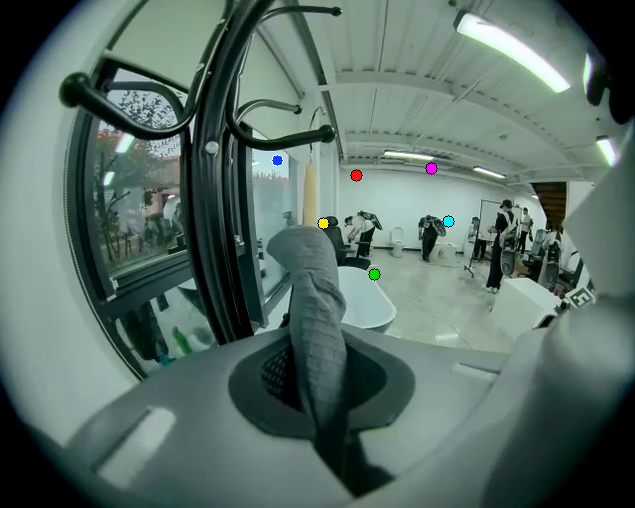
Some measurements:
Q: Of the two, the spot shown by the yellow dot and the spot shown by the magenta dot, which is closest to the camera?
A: the spot shown by the yellow dot
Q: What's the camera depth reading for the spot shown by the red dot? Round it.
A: 4.0 meters
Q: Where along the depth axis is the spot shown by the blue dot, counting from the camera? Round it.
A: 1.1 meters
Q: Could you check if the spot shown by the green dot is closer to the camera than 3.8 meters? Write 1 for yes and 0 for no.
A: 1
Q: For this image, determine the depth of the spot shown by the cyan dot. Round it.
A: 3.6 meters
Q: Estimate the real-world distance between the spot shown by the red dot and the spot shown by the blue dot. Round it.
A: 3.5 meters
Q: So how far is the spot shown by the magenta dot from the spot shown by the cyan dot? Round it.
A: 1.6 meters
